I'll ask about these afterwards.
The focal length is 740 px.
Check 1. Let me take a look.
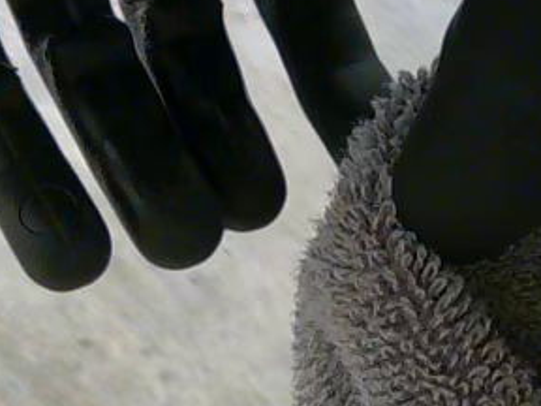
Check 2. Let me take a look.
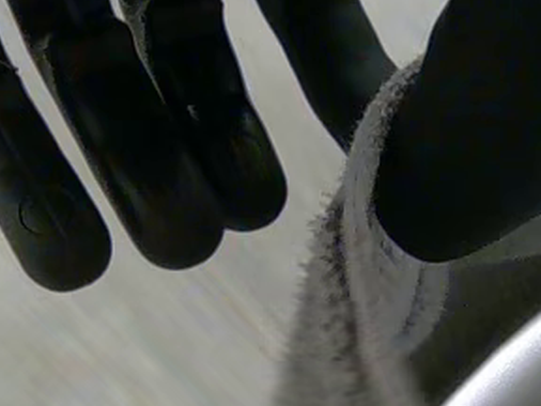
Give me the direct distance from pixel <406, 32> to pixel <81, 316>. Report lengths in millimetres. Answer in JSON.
{"result_mm": 399}

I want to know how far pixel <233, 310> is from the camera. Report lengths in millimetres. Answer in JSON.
{"result_mm": 573}

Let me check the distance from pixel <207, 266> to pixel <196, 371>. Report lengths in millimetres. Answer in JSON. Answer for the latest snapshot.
{"result_mm": 82}

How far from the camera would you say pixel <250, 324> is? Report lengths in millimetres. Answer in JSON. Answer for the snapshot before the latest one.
{"result_mm": 723}

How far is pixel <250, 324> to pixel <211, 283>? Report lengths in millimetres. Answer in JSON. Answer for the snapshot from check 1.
{"result_mm": 57}

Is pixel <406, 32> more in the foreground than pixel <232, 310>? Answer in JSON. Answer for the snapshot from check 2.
{"result": false}

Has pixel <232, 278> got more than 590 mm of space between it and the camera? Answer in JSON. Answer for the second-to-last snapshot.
{"result": true}

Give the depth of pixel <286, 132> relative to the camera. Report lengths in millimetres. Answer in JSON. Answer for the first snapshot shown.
{"result_mm": 853}

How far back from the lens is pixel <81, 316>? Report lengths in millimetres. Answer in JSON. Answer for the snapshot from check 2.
{"result_mm": 529}

